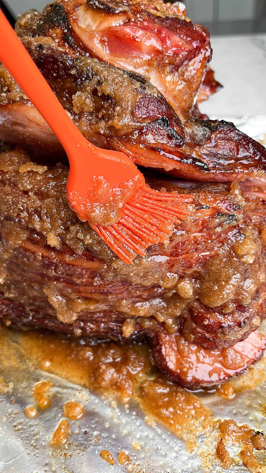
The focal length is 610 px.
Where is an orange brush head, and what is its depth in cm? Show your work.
Pixel: (121, 202)
Endpoints: (68, 158), (168, 239)
Span in the image = sqrt((168 - 68)**2 + (239 - 158)**2) = 129 px
Real span ~ 7.0 cm
Distance from the camera = focal length * real span / span in the image = 610 * 7.0 / 129 = 33.1 cm
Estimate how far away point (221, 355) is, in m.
0.403
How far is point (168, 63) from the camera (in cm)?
39.0
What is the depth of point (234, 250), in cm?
37.4
